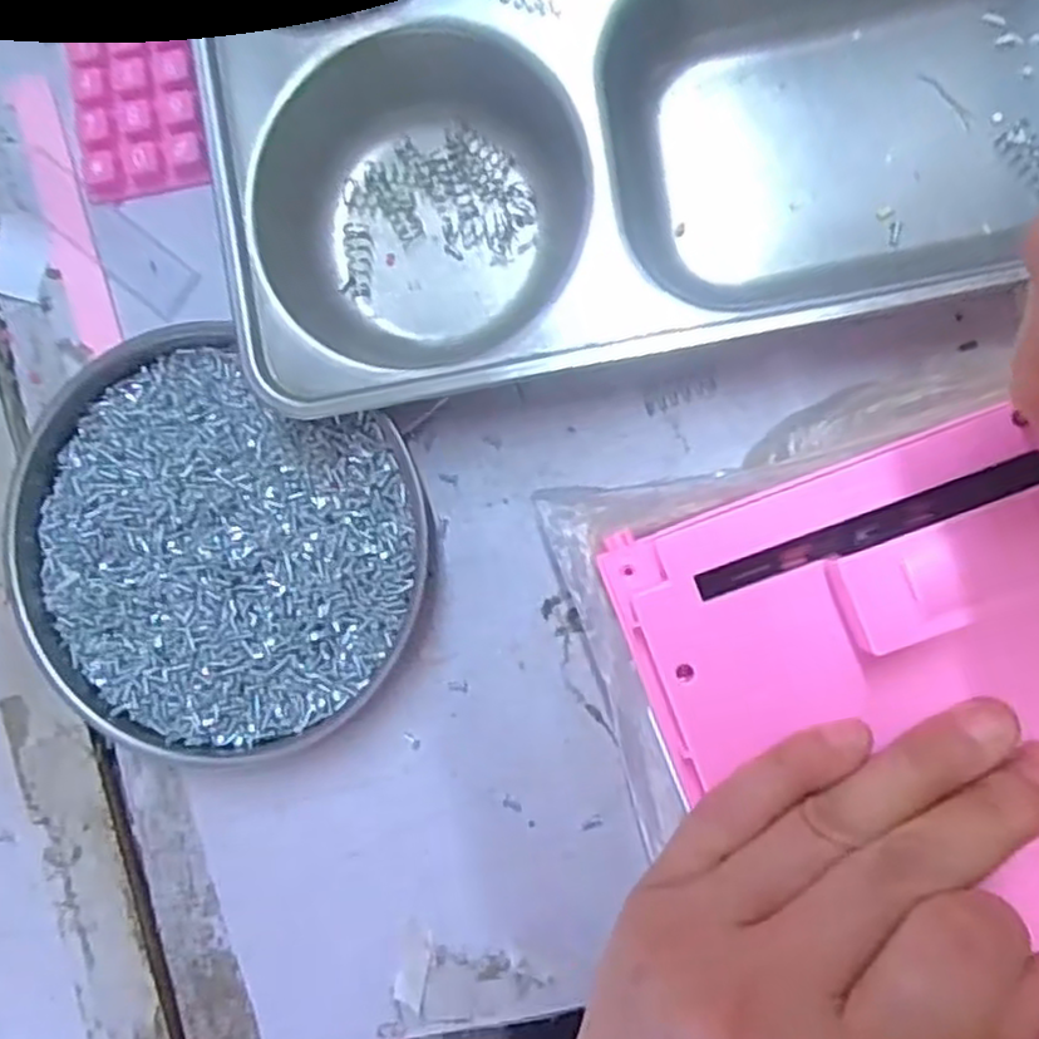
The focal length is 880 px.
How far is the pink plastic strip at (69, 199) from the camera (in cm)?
30.5
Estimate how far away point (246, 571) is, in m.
0.276
